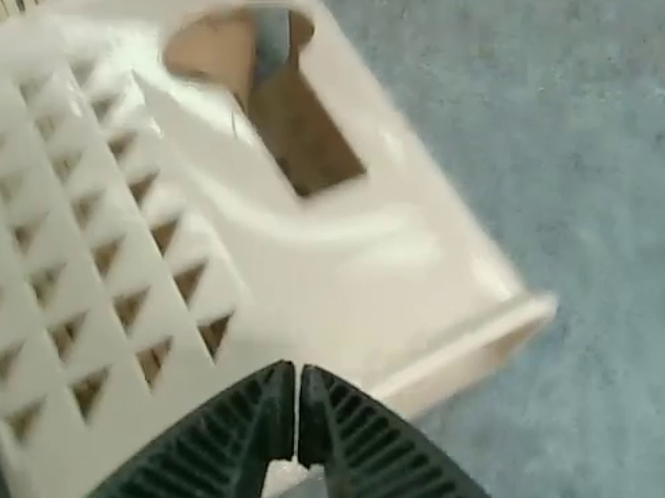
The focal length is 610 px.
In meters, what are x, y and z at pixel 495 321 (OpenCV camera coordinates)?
(0.040, 0.018, 0.151)

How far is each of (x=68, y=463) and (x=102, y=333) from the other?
0.030m

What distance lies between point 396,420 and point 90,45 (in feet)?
0.485

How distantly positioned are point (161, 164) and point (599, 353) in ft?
0.545

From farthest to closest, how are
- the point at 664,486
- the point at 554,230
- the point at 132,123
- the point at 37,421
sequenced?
1. the point at 554,230
2. the point at 664,486
3. the point at 132,123
4. the point at 37,421

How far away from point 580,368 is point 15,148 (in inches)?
7.75

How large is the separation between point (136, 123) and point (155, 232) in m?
0.035

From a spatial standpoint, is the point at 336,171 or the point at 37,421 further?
the point at 336,171

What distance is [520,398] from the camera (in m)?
0.214

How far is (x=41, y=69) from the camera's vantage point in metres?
0.181

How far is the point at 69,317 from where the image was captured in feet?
0.488

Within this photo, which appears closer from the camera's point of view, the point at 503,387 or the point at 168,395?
the point at 168,395

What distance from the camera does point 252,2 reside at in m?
0.199

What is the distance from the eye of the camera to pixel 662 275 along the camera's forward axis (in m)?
0.240

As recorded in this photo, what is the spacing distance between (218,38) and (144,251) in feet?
0.274

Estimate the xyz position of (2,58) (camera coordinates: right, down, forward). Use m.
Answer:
(-0.098, -0.056, 0.183)

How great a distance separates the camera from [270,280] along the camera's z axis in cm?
15.3

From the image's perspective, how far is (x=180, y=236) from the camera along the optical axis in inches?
6.23

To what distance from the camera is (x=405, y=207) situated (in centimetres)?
16.4

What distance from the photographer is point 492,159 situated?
0.264 m

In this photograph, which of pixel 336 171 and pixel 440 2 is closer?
pixel 336 171

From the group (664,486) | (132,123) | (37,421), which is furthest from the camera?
(664,486)

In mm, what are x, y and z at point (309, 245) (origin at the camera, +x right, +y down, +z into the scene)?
(-6, -1, 158)
